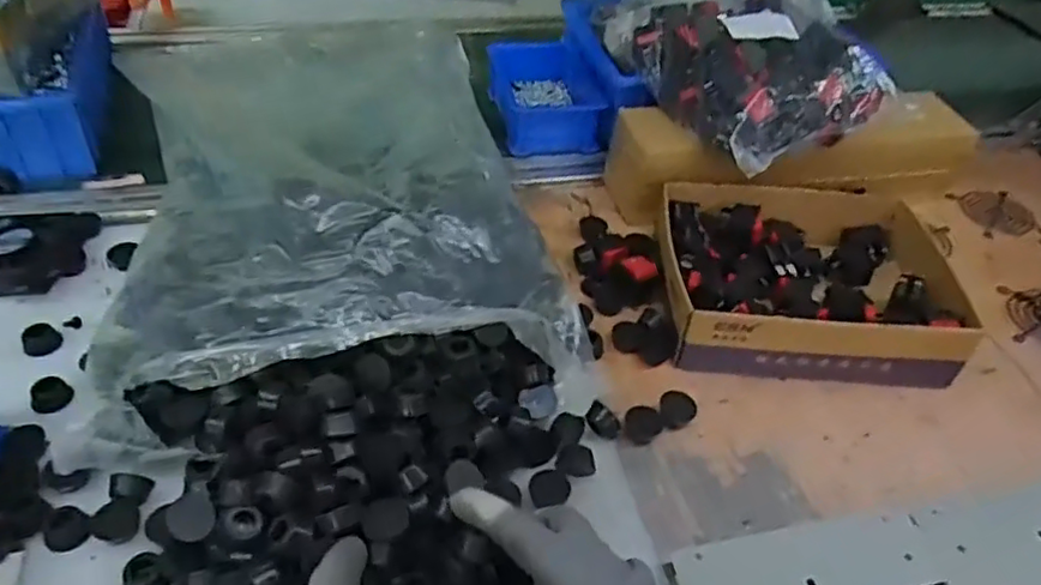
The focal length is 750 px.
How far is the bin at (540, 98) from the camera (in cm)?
78.0
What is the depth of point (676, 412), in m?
0.505
